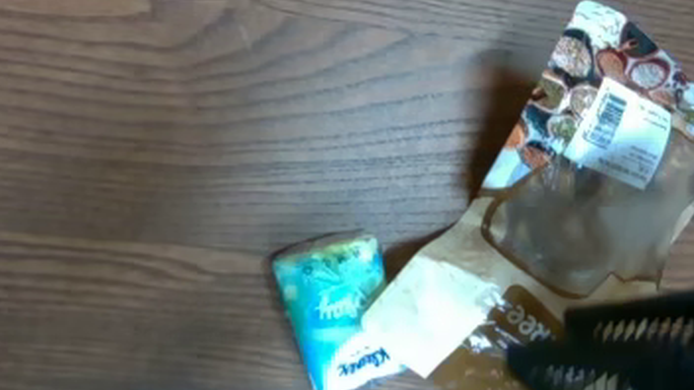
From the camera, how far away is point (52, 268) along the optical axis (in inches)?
12.76

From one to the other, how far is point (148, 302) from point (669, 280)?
0.956 feet

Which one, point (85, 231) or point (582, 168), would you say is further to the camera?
point (85, 231)

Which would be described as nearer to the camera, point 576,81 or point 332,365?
point 576,81

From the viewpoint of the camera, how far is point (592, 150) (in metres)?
0.292

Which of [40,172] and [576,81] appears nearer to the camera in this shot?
[576,81]

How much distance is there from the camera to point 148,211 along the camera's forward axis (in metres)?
0.329

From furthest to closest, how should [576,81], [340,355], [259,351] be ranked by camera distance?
1. [259,351]
2. [340,355]
3. [576,81]

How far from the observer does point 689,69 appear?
0.359 m

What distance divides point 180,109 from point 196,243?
2.65 inches

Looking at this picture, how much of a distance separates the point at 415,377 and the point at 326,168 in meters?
0.124

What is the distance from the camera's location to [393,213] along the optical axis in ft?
1.122

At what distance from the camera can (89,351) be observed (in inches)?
12.86

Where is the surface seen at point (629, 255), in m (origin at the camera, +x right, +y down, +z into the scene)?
(0.144, 0.031, 0.315)

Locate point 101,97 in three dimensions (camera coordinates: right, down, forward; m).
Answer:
(-0.119, -0.047, 0.325)

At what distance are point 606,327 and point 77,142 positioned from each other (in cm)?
26.4

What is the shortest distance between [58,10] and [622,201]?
28.7cm

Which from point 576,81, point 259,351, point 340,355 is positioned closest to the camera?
point 576,81

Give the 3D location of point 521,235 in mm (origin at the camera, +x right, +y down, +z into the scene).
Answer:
(87, 20, 312)

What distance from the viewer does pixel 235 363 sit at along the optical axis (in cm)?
33.4

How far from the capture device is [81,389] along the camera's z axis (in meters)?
0.326

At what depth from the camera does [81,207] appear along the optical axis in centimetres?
32.5
